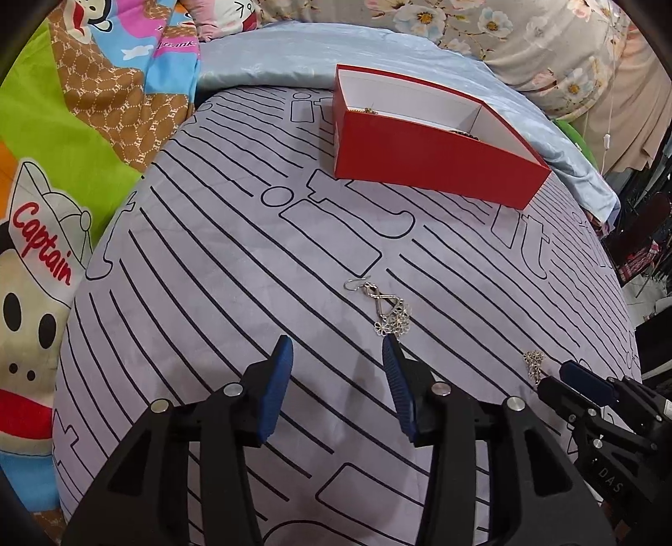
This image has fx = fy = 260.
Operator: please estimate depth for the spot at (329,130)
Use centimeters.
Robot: approx. 26.1 cm
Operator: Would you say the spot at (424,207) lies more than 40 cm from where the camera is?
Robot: no
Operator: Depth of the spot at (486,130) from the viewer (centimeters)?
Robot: approx. 28.8 cm
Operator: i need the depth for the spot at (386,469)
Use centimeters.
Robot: approx. 10.6 cm
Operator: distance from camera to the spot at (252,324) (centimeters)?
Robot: approx. 14.0 cm
